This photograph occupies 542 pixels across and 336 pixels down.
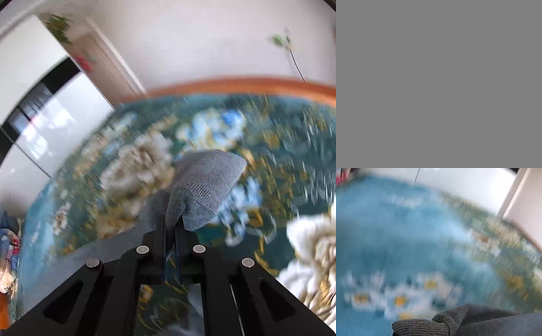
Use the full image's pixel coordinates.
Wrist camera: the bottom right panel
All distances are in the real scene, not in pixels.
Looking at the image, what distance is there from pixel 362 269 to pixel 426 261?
0.455 ft

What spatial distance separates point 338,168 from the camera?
65.1 cm

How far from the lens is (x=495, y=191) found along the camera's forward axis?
164.6 centimetres

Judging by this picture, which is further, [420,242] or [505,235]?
[505,235]

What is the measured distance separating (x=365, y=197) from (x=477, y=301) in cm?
58.1

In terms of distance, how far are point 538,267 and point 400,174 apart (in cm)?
137.2

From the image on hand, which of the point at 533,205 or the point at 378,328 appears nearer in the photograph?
the point at 378,328

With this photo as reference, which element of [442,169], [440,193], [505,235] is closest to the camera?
[505,235]

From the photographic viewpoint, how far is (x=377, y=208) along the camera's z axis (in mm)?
516

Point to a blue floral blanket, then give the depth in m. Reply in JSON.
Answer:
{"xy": [369, 256], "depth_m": 0.292}

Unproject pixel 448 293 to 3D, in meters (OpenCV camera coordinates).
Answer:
(0.019, 0.077, 0.285)

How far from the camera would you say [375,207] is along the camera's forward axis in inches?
20.19

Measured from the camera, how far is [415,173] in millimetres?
1410

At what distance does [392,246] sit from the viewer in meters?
0.35

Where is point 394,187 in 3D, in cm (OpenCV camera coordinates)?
(-25.1, -41.1, 88.6)

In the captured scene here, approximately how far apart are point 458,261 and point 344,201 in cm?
46.9

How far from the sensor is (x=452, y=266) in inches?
14.45

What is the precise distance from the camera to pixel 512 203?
310.2cm
